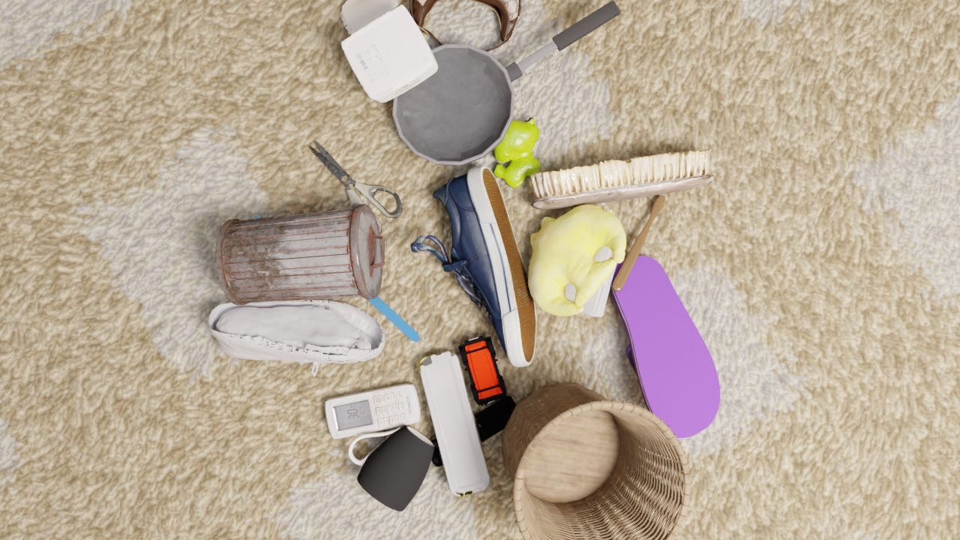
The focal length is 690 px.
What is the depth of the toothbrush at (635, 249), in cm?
101.7
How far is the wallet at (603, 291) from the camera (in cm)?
101.2
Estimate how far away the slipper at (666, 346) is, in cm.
101.4
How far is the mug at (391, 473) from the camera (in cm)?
99.6
